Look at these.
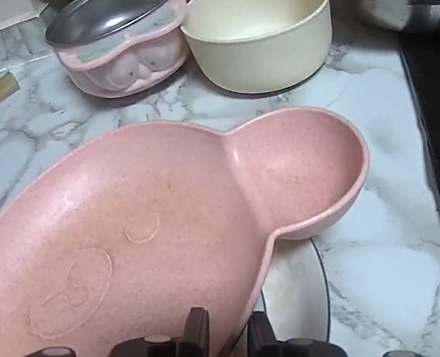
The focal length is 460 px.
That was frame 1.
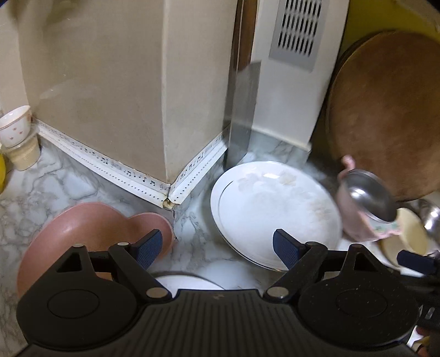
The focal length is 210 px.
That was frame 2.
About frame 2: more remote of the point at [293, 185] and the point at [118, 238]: The point at [293, 185]
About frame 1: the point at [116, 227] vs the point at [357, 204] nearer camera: The point at [116, 227]
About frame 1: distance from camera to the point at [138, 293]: 19.3 centimetres
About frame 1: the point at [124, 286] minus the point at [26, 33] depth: -29.4 centimetres
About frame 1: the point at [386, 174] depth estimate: 26.5 centimetres
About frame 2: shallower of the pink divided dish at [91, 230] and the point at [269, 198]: The pink divided dish at [91, 230]
